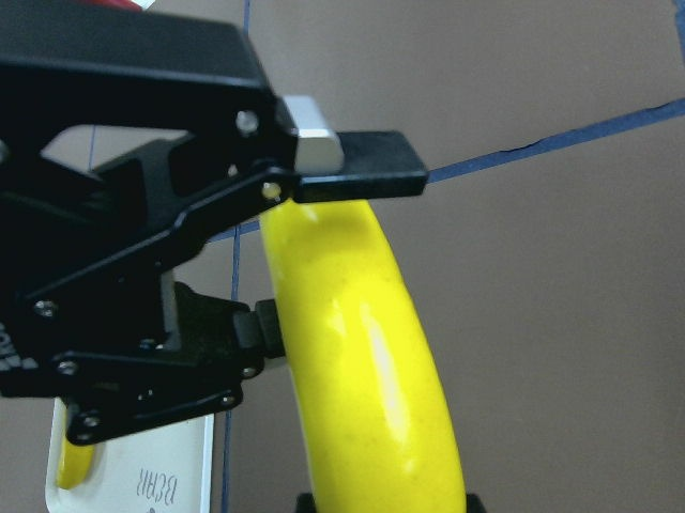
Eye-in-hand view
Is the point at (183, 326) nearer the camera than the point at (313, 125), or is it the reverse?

the point at (313, 125)

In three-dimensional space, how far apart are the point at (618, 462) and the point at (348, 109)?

328 millimetres

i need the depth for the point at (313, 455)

129 millimetres

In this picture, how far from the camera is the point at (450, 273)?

345 millimetres

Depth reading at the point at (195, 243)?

120 millimetres

